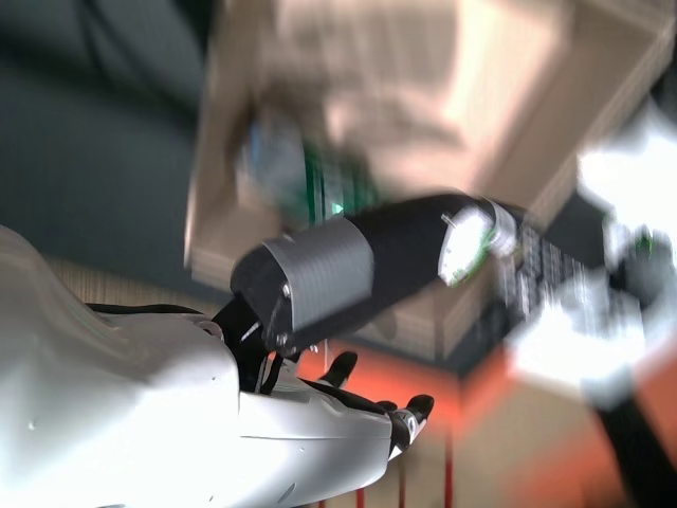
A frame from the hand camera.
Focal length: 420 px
Prompt: What is the distance between the camera and the surface at (219, 151) in millimetres? Number only.
Response: 244

Prompt: How distant is the surface at (551, 152) from the surface at (234, 165) in millimetres? Number only.
Response: 207

Prompt: Distance, the surface at (219, 151) to the surface at (583, 104) in millimetres? Number only.
Response: 209

